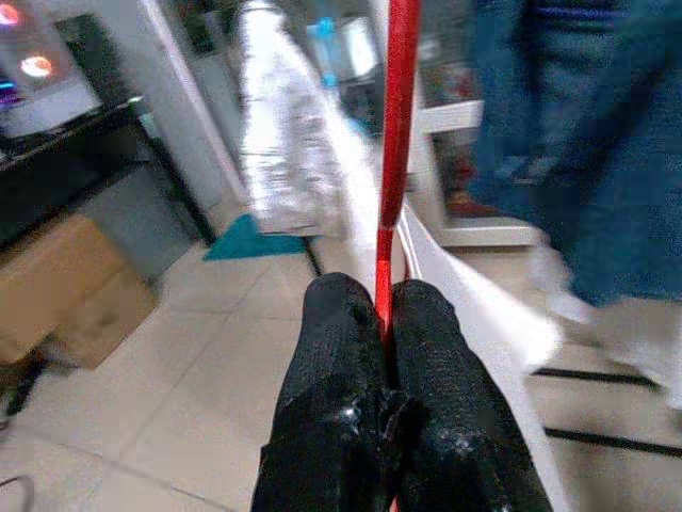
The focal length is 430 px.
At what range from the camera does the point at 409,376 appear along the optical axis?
0.216 feet

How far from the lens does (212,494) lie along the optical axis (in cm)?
89.8

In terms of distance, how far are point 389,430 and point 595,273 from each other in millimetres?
518

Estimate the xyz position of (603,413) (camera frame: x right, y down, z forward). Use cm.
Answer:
(50.5, 31.0, 82.9)

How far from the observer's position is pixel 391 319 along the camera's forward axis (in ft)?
0.273

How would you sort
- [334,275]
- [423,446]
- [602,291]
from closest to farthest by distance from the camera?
[423,446], [334,275], [602,291]

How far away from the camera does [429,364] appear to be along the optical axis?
6.6 centimetres

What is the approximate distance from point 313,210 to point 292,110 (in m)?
0.180

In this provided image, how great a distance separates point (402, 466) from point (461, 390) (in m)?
0.013

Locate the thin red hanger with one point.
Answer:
(398, 159)

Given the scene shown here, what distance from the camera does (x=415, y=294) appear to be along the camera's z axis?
0.278 feet

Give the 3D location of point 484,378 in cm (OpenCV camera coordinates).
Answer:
(2.2, 1.9, 6.6)

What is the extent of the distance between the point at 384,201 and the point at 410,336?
0.024 metres

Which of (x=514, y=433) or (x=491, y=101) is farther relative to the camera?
(x=491, y=101)

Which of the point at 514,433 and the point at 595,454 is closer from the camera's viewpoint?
the point at 514,433

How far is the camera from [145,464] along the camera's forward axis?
1008 millimetres

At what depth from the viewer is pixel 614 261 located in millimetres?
471

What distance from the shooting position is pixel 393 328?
0.080 metres
